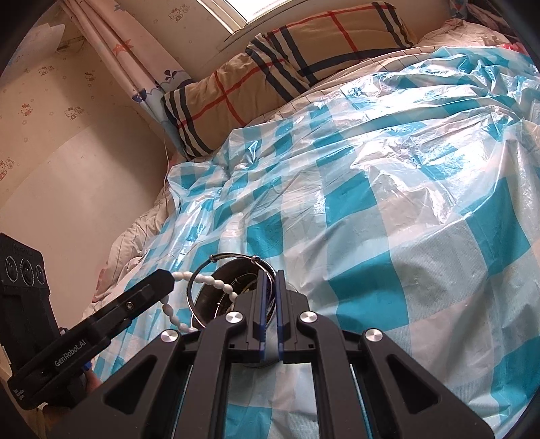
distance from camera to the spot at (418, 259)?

About 101 millimeters.

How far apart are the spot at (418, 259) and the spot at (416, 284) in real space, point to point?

About 15 millimeters.

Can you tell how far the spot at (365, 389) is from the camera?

About 51 millimeters.

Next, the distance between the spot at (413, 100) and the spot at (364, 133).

About 135 millimeters.

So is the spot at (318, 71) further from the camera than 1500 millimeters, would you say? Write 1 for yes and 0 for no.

0

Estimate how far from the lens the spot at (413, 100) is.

About 250 millimeters.

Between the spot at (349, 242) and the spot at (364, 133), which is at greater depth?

The spot at (364, 133).

